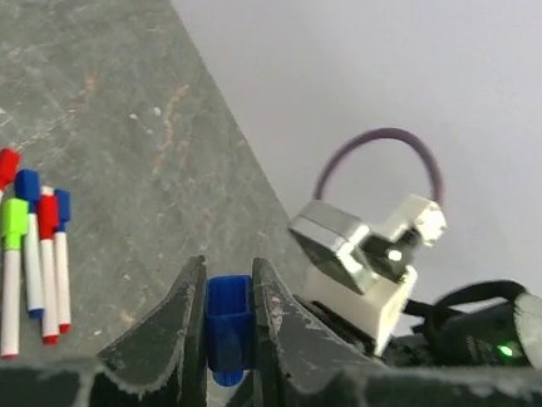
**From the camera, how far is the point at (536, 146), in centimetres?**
66.5 cm from the camera.

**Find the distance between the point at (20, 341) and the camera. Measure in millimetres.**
The camera is 295 mm from the point at (20, 341).

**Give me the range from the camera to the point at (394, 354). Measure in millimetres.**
Somewhere near 296 mm.

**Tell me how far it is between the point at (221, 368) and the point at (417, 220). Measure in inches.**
They're about 6.2 in apart.

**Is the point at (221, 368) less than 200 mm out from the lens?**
yes

